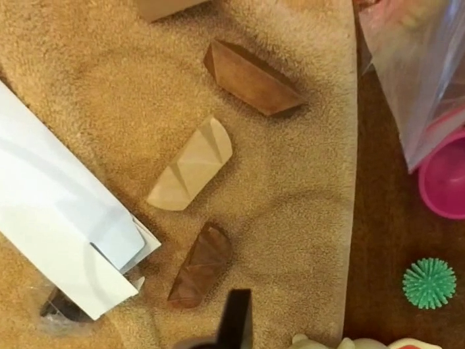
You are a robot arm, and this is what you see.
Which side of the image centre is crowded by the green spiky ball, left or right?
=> right
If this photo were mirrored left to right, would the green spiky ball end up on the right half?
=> no
